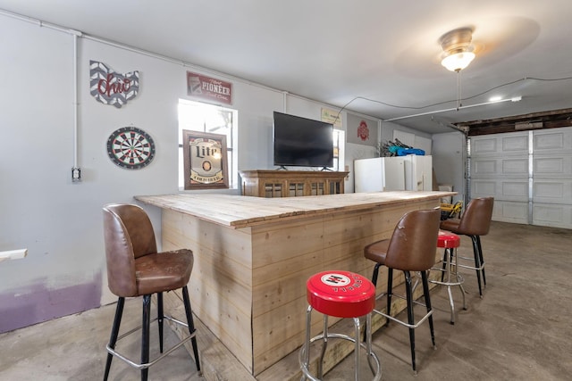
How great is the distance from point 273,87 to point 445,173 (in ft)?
21.2

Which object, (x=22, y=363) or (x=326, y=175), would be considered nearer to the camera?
(x=22, y=363)

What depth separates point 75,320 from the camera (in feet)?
7.64

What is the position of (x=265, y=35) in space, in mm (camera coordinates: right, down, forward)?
(-200, -1547, 2566)

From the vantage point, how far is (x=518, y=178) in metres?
6.60

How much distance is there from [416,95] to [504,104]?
7.31ft

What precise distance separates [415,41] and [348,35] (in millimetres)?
730

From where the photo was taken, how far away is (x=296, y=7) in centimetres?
216

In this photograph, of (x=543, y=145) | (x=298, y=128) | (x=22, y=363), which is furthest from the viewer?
(x=543, y=145)

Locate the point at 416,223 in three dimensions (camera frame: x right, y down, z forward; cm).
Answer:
(81, 20, 160)

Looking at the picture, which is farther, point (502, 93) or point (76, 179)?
point (502, 93)

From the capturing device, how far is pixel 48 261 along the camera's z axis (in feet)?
7.70

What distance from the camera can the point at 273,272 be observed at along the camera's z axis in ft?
4.99

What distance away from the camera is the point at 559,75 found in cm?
360

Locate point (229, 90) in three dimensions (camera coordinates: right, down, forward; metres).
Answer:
(-0.77, -1.36, 3.51)

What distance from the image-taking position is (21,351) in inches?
75.6

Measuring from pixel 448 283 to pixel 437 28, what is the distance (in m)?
2.35

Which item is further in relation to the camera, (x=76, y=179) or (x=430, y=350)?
(x=76, y=179)

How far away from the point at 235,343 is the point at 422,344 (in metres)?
1.36

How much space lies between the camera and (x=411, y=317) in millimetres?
1659

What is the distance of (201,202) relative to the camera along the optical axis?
6.60 ft

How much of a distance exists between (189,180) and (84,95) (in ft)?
4.25

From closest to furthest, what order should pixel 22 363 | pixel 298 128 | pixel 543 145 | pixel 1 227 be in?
pixel 22 363
pixel 1 227
pixel 298 128
pixel 543 145
